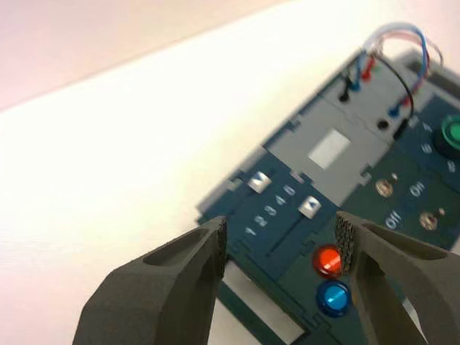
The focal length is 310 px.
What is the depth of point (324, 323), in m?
0.28
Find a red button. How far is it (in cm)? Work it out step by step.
Position in the image: (328, 261)
Opposite edges: (328, 244), (328, 277)
Apparent size = 277 - 244 = 33 px
Real size ≈ 3.0 cm
Distance from the camera = focal length * real size / apparent size = 310 * 3.0 / 33 = 28.2 cm
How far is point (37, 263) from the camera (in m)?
0.39
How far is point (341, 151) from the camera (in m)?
0.35
